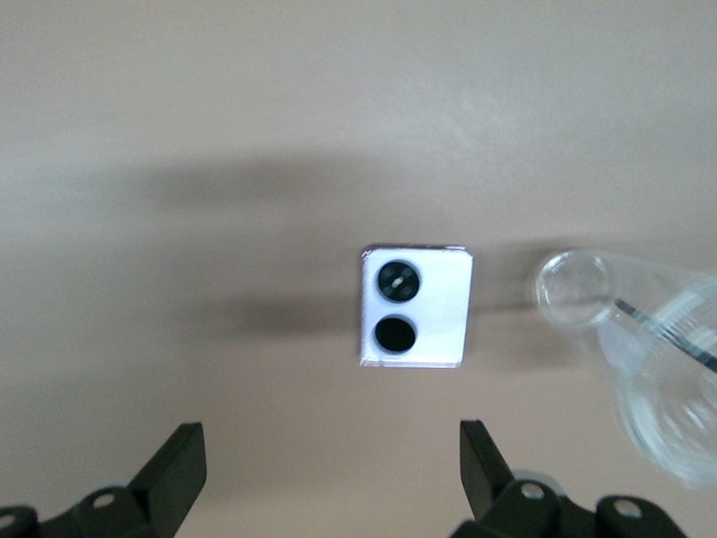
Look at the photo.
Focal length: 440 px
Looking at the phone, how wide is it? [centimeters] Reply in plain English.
My estimate is 7.9 centimeters.

